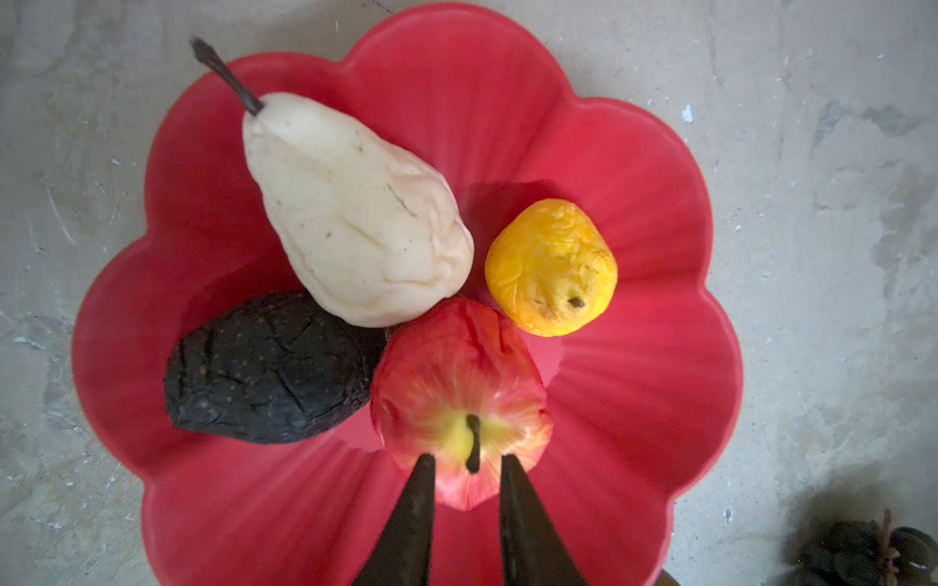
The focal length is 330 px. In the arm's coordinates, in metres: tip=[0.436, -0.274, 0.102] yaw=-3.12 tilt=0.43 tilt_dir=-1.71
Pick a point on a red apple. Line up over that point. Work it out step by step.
Red apple: pixel (457, 387)
Going straight down, the gripper lands at: (460, 453)
Gap right in the image: about -0.001 m
Gap up in the image: about 0.020 m
Image right, in the arm's axes = (cos(yaw), sin(yaw)) = (cos(-3.12), sin(-3.12)) = (-1.000, -0.022)
Image up, in the arm's axes = (-sin(yaw), cos(yaw)) = (0.022, -1.000)
Move = gap right * image right + gap up * image up = -0.001 * (-1.000, -0.022) + 0.020 * (0.022, -1.000) = (0.001, -0.020) m
New position = tip + move = (0.436, -0.274) + (0.001, -0.020) = (0.437, -0.294) m
Length of the move = sqrt(0.001^2 + (-0.020)^2) = 0.02002 m
Lined up to begin with (within 0.02 m)? 0.02002 >= 0.02, so no
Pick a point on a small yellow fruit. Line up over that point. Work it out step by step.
Small yellow fruit: pixel (552, 273)
Going straight down, the gripper lands at: (460, 453)
Gap right in the image: about 0.036 m
Gap up in the image: about 0.055 m
Image right, in the arm's axes = (cos(yaw), sin(yaw)) = (cos(-3.12), sin(-3.12)) = (-1.000, -0.022)
Image up, in the arm's axes = (-sin(yaw), cos(yaw)) = (0.022, -1.000)
Move = gap right * image right + gap up * image up = 0.036 * (-1.000, -0.022) + 0.055 * (0.022, -1.000) = (-0.035, -0.056) m
New position = tip + move = (0.436, -0.274) + (-0.035, -0.056) = (0.401, -0.330) m
Length of the move = sqrt((-0.035)^2 + (-0.056)^2) = 0.066 m
Lined up to begin with (within 0.02 m)? 0.066 >= 0.02, so no
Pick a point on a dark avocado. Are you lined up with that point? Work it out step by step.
Dark avocado: pixel (268, 375)
Going straight down, the gripper lands at: (460, 453)
Gap right in the image: about -0.067 m
Gap up in the image: about 0.021 m
Image right, in the arm's axes = (cos(yaw), sin(yaw)) = (cos(-3.12), sin(-3.12)) = (-1.000, -0.022)
Image up, in the arm's axes = (-sin(yaw), cos(yaw)) = (0.022, -1.000)
Move = gap right * image right + gap up * image up = -0.067 * (-1.000, -0.022) + 0.021 * (0.022, -1.000) = (0.067, -0.020) m
New position = tip + move = (0.436, -0.274) + (0.067, -0.020) = (0.503, -0.294) m
Length of the move = sqrt(0.067^2 + (-0.020)^2) = 0.070 m
Lined up (within 0.02 m)? 0.070 >= 0.02, so no
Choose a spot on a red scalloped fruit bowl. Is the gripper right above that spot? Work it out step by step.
Red scalloped fruit bowl: pixel (454, 84)
Going straight down, the gripper lands at: (460, 453)
Gap right in the image: about 0.000 m
Gap up in the image: about 0.126 m
Image right, in the arm's axes = (cos(yaw), sin(yaw)) = (cos(-3.12), sin(-3.12)) = (-1.000, -0.022)
Image up, in the arm's axes = (-sin(yaw), cos(yaw)) = (0.022, -1.000)
Move = gap right * image right + gap up * image up = 0.000 * (-1.000, -0.022) + 0.126 * (0.022, -1.000) = (0.003, -0.126) m
New position = tip + move = (0.436, -0.274) + (0.003, -0.126) = (0.439, -0.400) m
Length of the move = sqrt(0.003^2 + (-0.126)^2) = 0.126 m
Lined up (within 0.02 m)? 0.126 >= 0.02, so no
